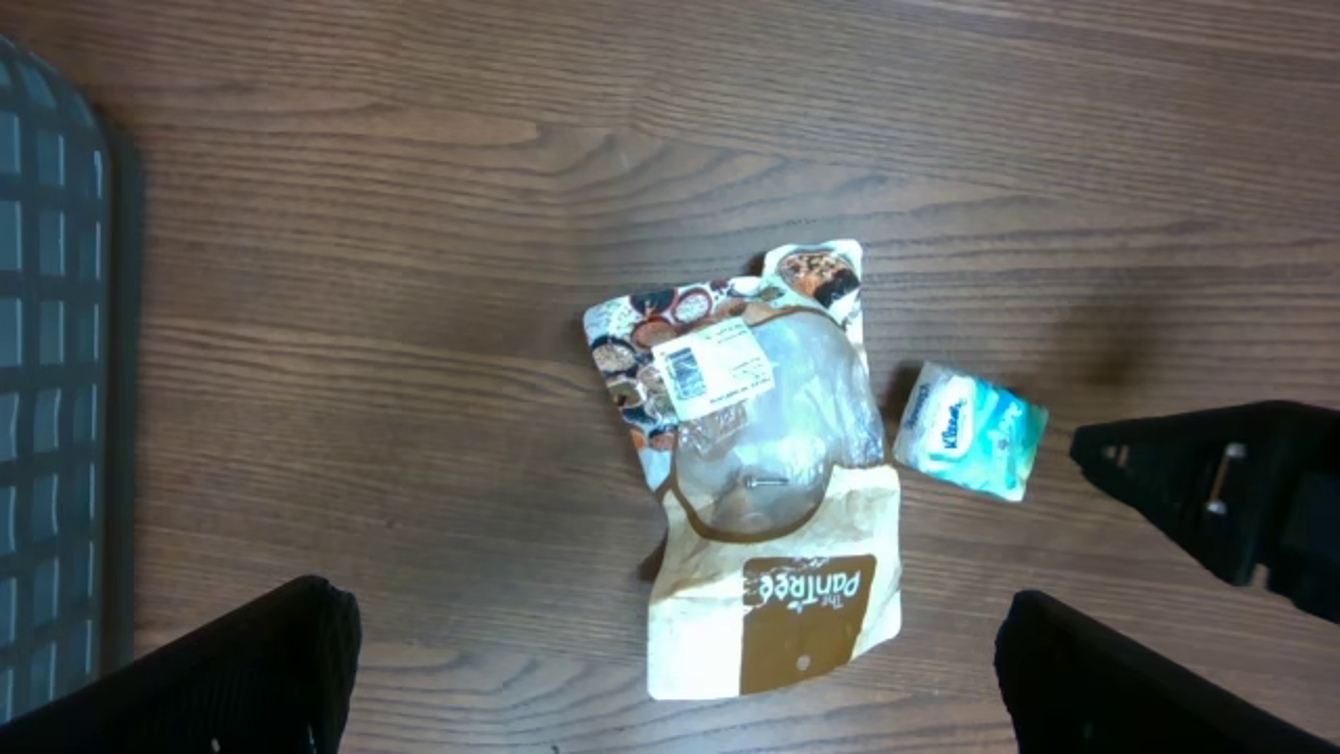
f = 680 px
For a 55 mm opening, is the small teal packet at column 970, row 432 narrow enough? Answer in JSON.
Answer:
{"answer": false}
The white label at column 715, row 365: how wide? Use mm. Answer in JSON.
Answer:
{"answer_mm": 47}
